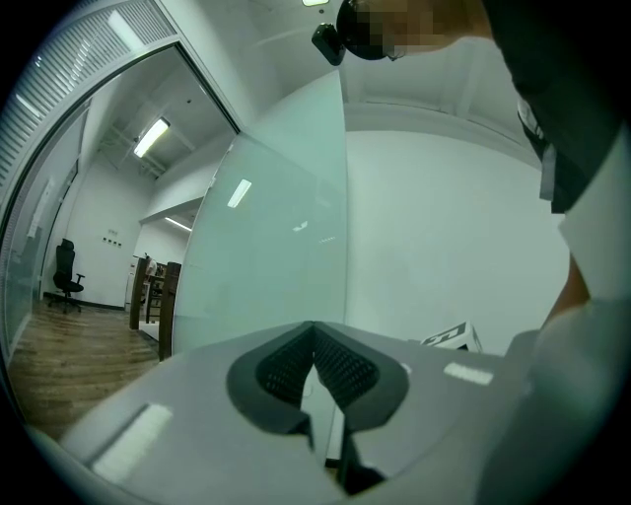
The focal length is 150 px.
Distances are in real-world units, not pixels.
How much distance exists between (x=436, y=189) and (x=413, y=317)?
70.7 cm

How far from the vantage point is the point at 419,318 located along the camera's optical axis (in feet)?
1.84

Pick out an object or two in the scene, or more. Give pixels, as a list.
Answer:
- door (275, 246)

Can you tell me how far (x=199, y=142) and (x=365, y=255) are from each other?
122.68 inches

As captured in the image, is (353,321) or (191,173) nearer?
(353,321)

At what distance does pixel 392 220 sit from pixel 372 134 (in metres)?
0.74

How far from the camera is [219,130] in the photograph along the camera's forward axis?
1.73m

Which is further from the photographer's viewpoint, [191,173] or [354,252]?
[191,173]

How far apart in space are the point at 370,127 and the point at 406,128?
29.7cm

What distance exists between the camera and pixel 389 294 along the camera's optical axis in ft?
2.05

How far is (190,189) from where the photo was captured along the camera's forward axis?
4.968 feet

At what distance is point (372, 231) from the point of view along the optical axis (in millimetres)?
720

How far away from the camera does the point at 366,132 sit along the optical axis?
3.028 ft

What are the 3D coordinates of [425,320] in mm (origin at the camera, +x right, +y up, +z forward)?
(502, -320, 552)

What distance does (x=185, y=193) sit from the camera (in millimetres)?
1521

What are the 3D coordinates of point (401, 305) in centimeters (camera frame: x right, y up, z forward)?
(39.3, -25.1, 59.9)

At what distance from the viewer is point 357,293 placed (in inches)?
26.17

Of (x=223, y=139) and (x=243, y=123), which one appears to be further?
(x=223, y=139)
